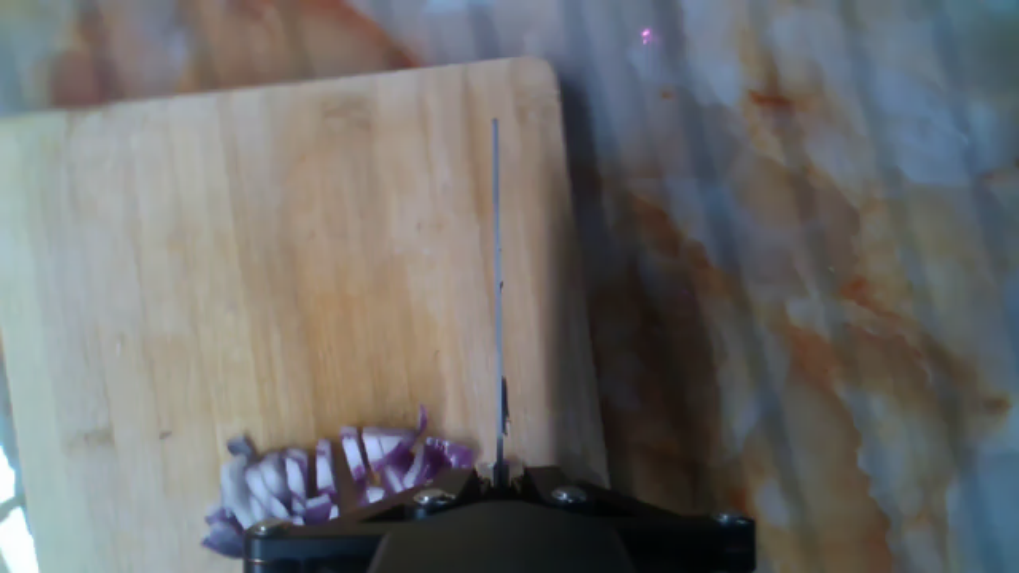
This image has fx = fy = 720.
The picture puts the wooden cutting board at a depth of 24.2cm.
